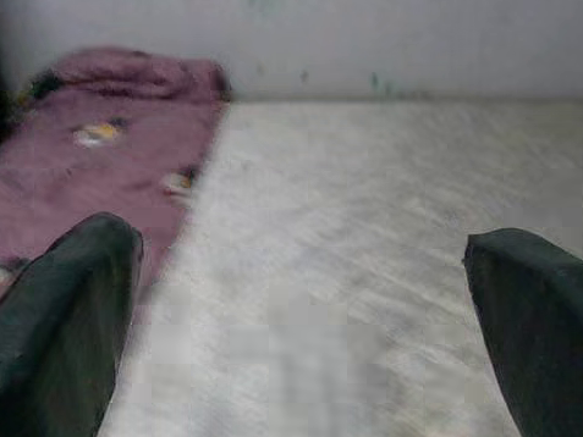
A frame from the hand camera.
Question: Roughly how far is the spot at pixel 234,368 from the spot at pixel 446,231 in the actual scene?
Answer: 42.6 centimetres.

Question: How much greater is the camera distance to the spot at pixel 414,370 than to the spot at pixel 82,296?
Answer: 50.6 centimetres.

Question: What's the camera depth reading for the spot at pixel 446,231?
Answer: 81.4 centimetres.

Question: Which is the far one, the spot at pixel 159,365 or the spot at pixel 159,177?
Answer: The spot at pixel 159,177.

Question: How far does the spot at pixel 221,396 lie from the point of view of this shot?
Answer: 54.2 centimetres.

